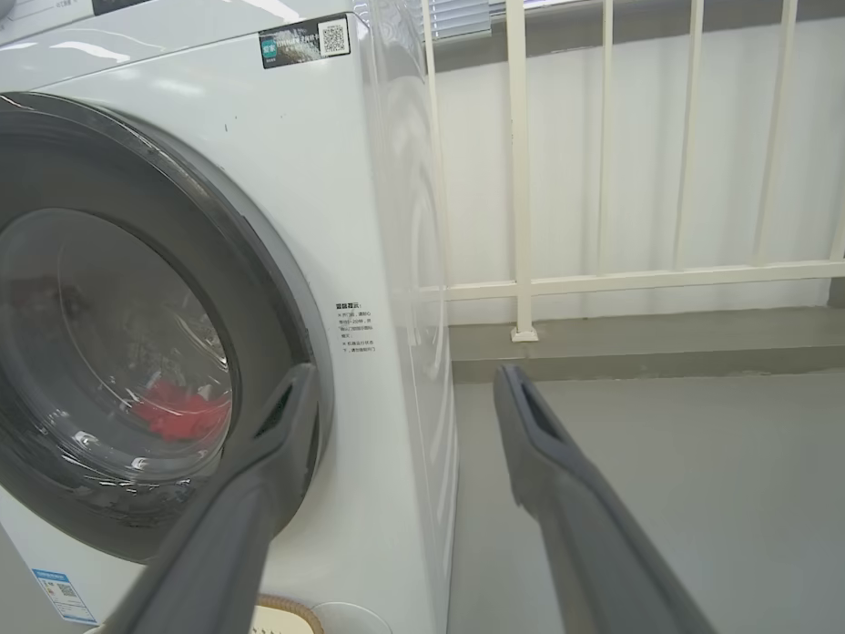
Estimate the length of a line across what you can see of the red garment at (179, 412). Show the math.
Real size: about 6.6 cm
Opposite edges: (173, 440), (185, 390)
Size in the image = sqrt((185 - 173)^2 + (440 - 390)^2) = 51 px
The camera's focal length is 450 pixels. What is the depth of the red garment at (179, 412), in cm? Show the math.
Distance = focal length * real size / size in the image = 450 * 6.6 / 51 = 58.2 cm
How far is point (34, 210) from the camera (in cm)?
39.6
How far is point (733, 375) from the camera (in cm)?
111.0
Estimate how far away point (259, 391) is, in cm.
39.8
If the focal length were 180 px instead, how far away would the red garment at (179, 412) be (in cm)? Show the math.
Distance = focal length * real size / size in the image = 180 * 6.6 / 51 = 23.3 cm
